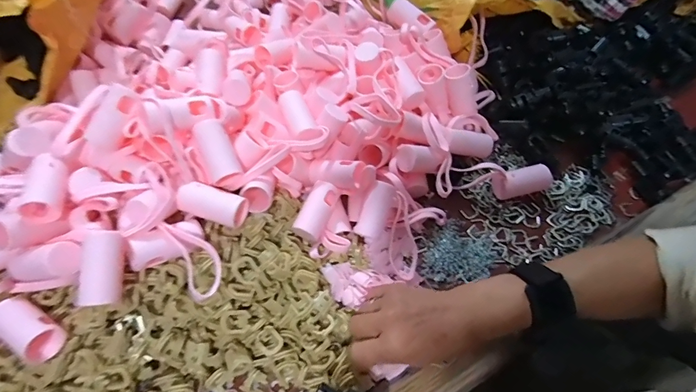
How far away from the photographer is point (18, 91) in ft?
1.636

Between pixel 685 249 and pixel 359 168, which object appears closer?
pixel 685 249

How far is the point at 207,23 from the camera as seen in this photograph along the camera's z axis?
0.640 m

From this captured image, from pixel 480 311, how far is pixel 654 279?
13.5cm

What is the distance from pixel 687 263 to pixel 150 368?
45.8 centimetres

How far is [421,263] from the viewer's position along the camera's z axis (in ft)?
1.438

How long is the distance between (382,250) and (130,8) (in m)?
0.525

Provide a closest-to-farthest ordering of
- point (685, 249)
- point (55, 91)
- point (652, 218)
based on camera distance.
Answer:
point (685, 249) < point (652, 218) < point (55, 91)

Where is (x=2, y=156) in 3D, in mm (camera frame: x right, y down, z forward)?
(-379, -43, 426)

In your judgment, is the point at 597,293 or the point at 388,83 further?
the point at 388,83

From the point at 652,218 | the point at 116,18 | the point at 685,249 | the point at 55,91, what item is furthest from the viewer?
the point at 116,18

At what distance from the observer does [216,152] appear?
384 mm

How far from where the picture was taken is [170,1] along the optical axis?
2.212 ft

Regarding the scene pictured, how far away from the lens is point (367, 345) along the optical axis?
333 millimetres

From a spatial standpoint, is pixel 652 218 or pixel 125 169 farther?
pixel 652 218

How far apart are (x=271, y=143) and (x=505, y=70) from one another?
32.2cm

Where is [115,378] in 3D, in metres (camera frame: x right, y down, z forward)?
(-0.205, 0.160, 0.342)

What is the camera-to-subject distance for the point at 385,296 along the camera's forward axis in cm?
36.3

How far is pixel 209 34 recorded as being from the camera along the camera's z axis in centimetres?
63.4

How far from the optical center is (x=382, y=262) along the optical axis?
43.4 centimetres

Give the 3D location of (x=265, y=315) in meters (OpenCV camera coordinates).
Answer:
(-0.081, 0.118, 0.382)

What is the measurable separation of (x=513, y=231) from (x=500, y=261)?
45 millimetres

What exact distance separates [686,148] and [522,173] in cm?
21.9
